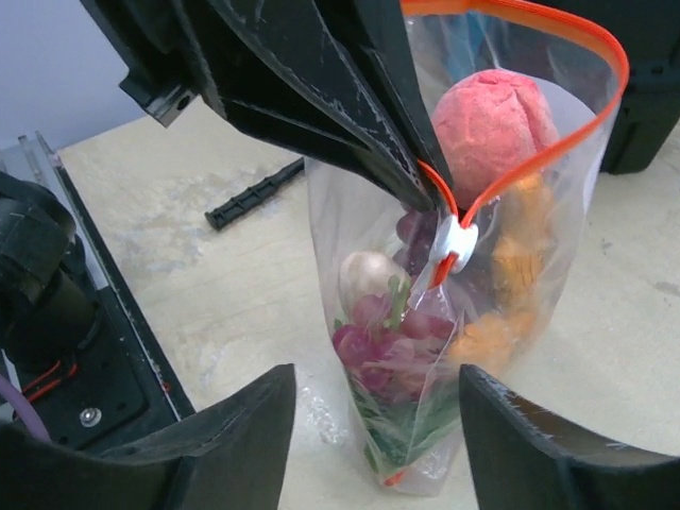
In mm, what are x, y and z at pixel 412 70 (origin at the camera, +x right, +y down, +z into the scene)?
(21, -54, 134)

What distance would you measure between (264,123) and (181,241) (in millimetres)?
322

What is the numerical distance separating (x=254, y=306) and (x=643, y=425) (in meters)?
0.315

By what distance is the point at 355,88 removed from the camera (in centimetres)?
12.5

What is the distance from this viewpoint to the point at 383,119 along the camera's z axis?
0.135 metres

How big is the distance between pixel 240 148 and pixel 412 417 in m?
0.414

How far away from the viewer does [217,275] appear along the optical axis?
426mm

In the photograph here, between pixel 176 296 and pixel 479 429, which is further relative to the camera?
pixel 176 296

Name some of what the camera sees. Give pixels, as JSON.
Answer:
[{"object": "red-orange zipper", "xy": [583, 28]}, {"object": "clear zip-top bag", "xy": [424, 352]}, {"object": "pink-red fruit", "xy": [492, 119]}]

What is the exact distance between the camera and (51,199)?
319 mm

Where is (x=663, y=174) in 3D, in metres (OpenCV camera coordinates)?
(0.346, -0.086, 0.461)

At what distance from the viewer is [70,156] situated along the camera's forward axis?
551 mm

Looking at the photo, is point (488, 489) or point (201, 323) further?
point (201, 323)

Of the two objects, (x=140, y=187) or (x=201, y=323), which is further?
(x=140, y=187)

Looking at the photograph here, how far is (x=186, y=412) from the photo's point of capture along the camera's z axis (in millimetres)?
348

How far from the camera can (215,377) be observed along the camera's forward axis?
366 mm

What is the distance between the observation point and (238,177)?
50.7 cm

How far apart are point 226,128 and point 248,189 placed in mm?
129
